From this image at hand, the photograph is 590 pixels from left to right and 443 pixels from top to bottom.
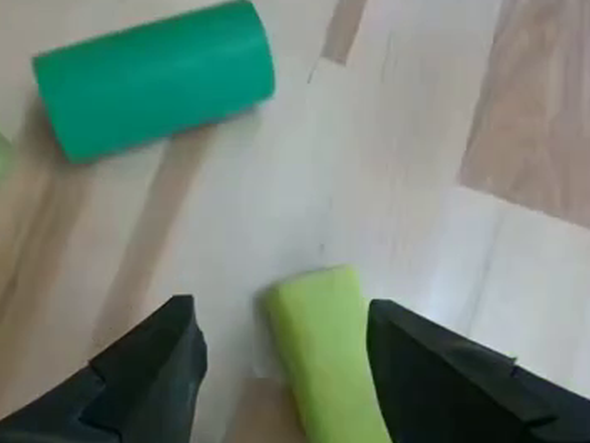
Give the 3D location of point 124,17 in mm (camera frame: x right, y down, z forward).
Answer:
(-55, -65, 169)

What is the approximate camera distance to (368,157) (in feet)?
0.56

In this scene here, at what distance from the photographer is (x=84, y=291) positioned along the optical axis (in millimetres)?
146

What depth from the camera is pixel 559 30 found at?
193mm

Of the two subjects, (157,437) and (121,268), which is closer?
(157,437)

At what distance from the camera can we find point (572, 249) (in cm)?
17.3

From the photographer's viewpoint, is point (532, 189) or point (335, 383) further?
point (532, 189)

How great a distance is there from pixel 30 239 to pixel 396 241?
10.6cm

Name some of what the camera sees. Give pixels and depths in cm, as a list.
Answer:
- lime bar (335, 383): 13.7 cm

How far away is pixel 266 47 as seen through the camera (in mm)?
145

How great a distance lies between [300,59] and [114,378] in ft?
0.43

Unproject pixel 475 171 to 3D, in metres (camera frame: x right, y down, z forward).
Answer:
(0.055, -0.015, 0.175)

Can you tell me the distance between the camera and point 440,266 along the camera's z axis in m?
0.17

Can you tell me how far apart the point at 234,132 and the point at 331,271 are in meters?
0.05

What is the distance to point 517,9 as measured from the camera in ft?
0.63

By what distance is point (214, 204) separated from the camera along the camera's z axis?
0.16 metres

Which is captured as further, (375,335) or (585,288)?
(585,288)

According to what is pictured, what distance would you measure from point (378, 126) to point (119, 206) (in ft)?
0.27
